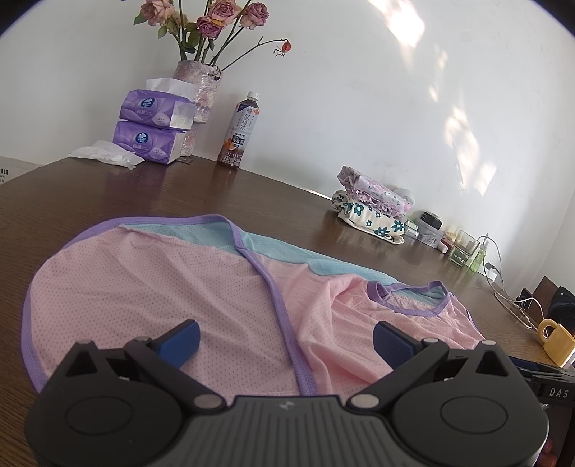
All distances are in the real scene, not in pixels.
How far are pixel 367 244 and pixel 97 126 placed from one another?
0.820 m

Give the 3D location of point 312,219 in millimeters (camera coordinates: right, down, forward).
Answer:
(47, -76, 499)

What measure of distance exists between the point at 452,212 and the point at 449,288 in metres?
0.550

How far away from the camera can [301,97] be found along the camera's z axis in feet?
2.117

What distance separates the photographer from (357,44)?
1.878ft

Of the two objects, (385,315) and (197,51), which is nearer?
(385,315)

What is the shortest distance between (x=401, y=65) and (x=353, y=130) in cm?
29.0

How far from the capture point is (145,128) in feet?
1.379

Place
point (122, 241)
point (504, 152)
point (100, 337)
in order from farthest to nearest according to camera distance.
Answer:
1. point (504, 152)
2. point (122, 241)
3. point (100, 337)

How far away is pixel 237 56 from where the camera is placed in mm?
559

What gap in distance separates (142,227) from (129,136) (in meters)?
0.331

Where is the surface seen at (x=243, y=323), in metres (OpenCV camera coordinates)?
(-0.031, 0.044, 0.181)

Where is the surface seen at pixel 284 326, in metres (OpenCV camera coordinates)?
(-0.002, 0.048, 0.189)

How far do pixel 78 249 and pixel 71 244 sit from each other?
0.039 feet

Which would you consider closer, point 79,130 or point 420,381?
point 420,381

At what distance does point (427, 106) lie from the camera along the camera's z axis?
67.8cm

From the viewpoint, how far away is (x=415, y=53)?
1.920 feet

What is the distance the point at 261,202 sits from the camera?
0.474 metres

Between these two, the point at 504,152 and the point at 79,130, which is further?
the point at 504,152

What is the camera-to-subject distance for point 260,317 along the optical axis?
19.4cm

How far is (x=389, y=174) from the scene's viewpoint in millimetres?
781

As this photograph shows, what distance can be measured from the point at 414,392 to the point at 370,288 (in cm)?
22.2

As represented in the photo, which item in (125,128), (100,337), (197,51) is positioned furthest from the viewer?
(197,51)
